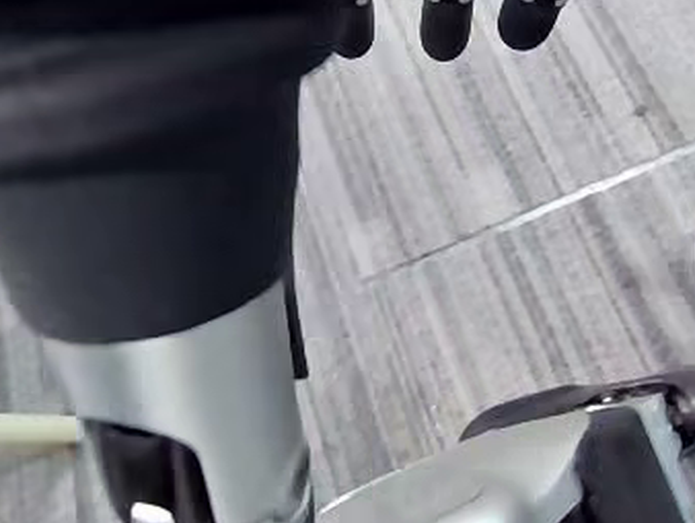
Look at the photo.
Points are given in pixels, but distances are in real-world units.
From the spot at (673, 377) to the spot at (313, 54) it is 477 millimeters.
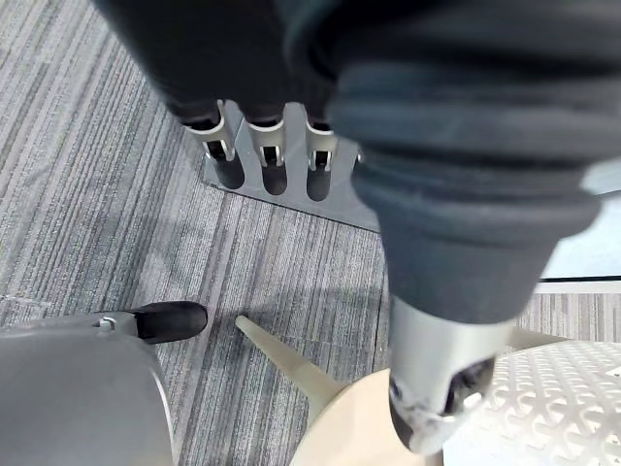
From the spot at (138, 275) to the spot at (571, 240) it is 723 millimeters.
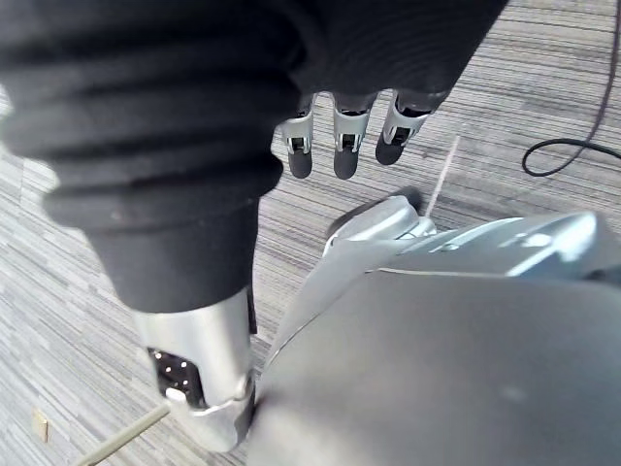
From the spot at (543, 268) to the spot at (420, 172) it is 488 millimeters.
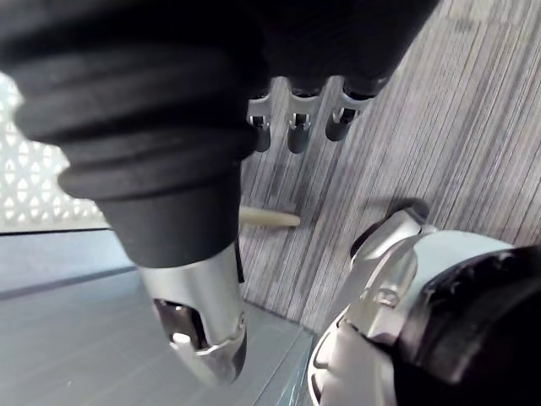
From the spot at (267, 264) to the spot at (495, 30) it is 667 millimeters.
